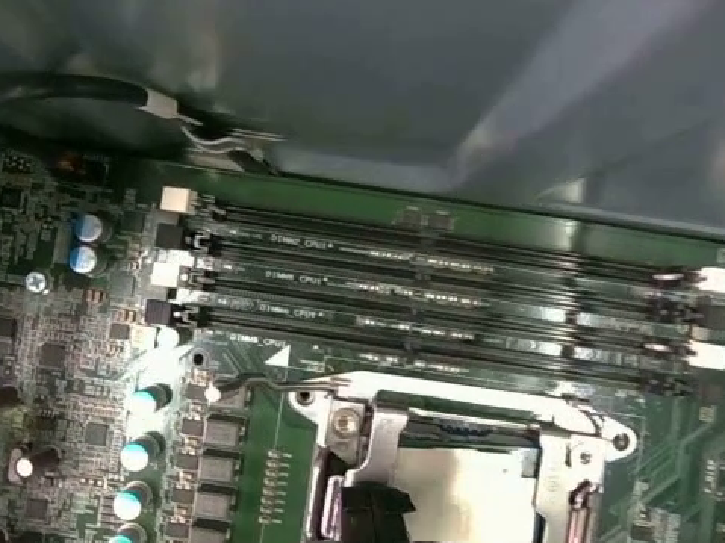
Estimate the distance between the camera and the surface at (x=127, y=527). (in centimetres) 16.8 cm
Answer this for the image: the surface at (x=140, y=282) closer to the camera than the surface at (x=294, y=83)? no
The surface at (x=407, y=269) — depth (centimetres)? 17.6 cm
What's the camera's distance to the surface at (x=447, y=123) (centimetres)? 12.4 cm
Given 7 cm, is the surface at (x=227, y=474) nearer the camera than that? no
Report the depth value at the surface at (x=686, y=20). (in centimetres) 7.0 cm
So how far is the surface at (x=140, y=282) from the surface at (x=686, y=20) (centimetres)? 14.8 cm
